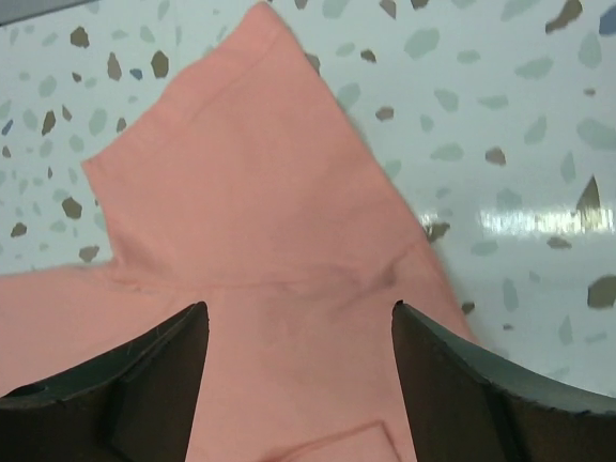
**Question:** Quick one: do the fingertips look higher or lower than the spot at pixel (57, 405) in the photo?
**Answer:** In the photo, the fingertips appear higher than the spot at pixel (57, 405).

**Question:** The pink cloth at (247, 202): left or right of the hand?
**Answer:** To bring the tool in line with the pink cloth at (247, 202), nudge it left.

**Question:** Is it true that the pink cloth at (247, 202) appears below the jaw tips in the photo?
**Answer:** No.

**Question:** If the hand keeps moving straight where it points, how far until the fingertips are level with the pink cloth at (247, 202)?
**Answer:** Only counting the approach direction, the pink cloth at (247, 202) is forward of the fingertip plane by 12.5 cm.

